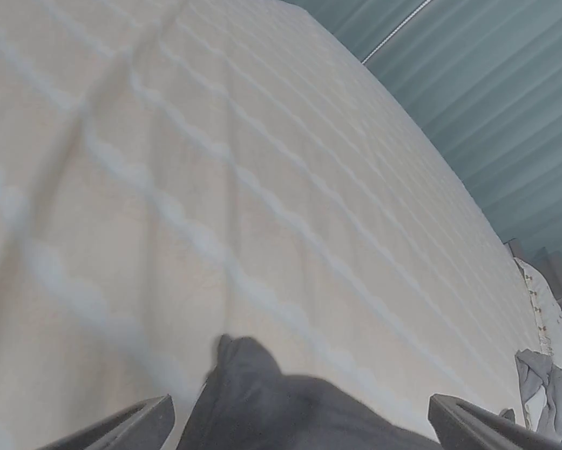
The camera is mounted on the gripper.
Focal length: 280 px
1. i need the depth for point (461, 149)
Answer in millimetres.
It's about 1248 mm away.
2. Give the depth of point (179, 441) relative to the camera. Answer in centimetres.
Looks like 10.5 cm.
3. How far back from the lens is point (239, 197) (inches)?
I'd estimate 8.7 in.
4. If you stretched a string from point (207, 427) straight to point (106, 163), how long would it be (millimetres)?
Looks like 167 mm.
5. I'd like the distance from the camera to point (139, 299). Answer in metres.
Estimated at 0.136 m.
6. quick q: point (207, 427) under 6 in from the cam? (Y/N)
Y
